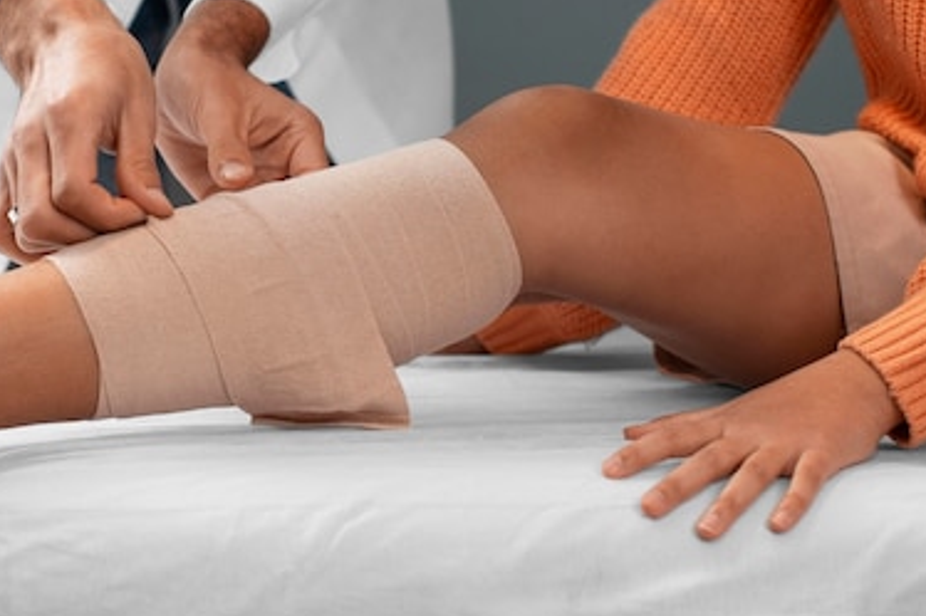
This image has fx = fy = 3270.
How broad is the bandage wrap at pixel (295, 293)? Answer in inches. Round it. 5 in
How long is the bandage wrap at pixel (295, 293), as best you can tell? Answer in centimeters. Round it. 22 cm
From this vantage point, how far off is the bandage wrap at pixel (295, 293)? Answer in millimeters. 1644 mm
